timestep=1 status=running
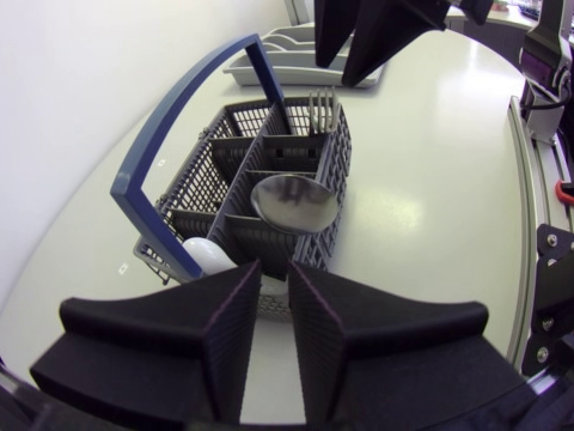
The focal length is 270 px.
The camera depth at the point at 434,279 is 9.9 inches.
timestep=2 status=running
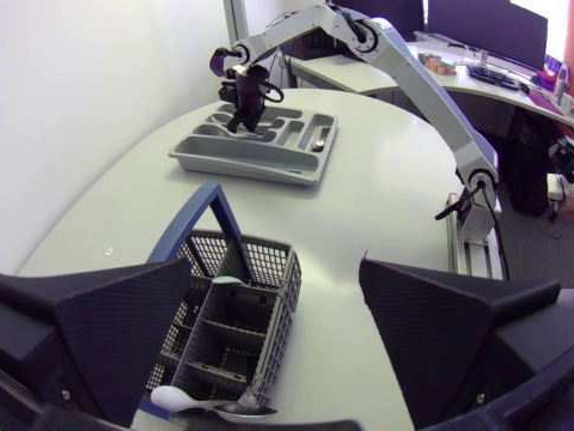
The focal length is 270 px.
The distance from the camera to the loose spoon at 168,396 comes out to 7.3 inches.
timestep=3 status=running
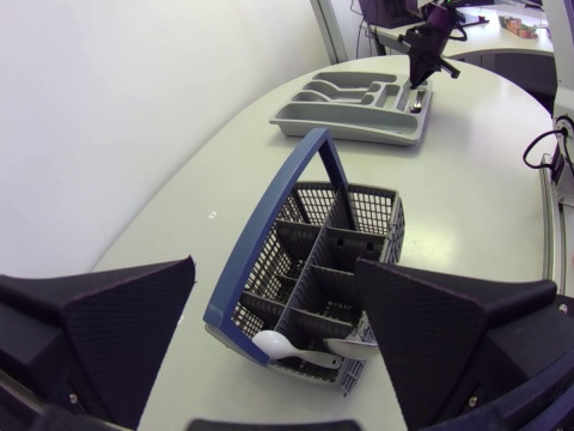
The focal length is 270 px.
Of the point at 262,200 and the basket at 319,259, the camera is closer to the point at 262,200.
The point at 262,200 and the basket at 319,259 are 4.8 inches apart.
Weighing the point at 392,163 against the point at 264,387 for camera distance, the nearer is the point at 264,387.
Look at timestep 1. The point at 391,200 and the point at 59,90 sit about 29.6 inches from each other.
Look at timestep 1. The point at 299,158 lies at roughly 10.7 inches from the camera.
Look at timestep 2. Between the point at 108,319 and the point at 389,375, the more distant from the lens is the point at 389,375.
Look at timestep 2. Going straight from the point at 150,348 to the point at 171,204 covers 20.7 inches.
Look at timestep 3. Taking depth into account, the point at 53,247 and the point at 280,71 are 40.4 inches apart.
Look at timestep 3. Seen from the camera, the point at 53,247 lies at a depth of 19.6 inches.
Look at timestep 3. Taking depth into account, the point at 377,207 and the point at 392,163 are 7.9 inches apart.
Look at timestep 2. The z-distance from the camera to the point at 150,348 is 2.8 inches.
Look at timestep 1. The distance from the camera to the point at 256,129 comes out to 12.9 inches.
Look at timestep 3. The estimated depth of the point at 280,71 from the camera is 39.6 inches.
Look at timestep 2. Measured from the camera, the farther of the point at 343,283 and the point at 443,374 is the point at 343,283.
